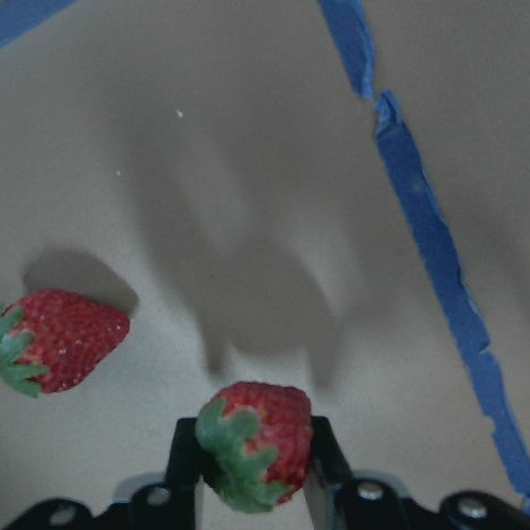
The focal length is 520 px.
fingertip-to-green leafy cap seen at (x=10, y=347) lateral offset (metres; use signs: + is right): -0.068
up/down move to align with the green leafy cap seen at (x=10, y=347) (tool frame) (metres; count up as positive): 0.035
